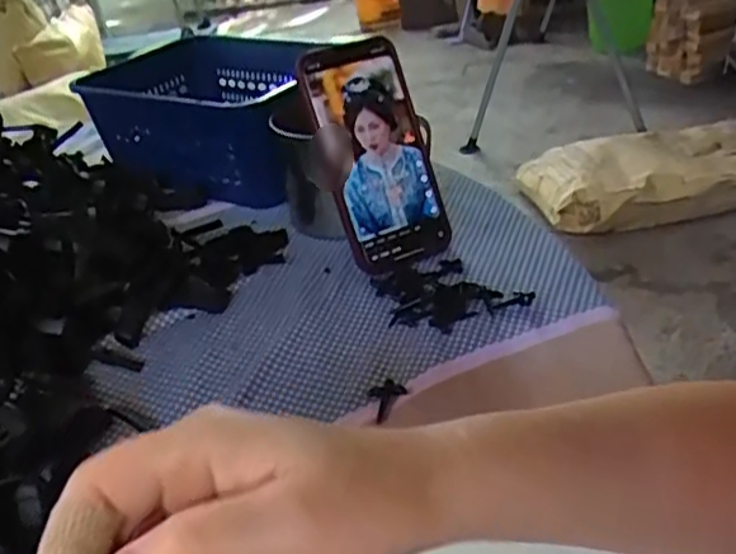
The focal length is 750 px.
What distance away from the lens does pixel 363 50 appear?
54.9 centimetres

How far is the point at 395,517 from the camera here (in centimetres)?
20.9

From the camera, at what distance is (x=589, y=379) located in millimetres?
420

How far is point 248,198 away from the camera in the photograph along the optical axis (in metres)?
0.664

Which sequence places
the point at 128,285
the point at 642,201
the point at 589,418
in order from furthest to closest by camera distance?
the point at 642,201 > the point at 128,285 > the point at 589,418

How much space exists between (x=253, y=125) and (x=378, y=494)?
437 millimetres

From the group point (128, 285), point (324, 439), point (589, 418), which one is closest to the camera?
point (324, 439)

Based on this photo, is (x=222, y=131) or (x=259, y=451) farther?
(x=222, y=131)

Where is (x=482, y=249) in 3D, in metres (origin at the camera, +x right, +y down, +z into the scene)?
(0.084, -0.020, 0.548)

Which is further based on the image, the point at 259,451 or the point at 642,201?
the point at 642,201

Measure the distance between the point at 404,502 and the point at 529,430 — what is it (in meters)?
0.062

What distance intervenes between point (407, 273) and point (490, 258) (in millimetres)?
62

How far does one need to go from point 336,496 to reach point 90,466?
2.78 inches

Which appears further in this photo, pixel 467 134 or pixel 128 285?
pixel 467 134

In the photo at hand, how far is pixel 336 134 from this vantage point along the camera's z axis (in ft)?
1.728

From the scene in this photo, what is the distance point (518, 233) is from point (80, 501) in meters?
0.399

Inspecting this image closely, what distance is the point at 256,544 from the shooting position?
0.189m

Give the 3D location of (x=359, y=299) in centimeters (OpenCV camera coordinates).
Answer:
(-0.6, 1.5, 52.2)

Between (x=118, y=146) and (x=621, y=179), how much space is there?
1621 millimetres

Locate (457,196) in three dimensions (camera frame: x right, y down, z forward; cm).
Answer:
(7.5, -6.8, 62.7)

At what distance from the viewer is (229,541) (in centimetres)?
18.6

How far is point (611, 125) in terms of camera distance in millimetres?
2481

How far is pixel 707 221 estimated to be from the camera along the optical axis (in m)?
2.138
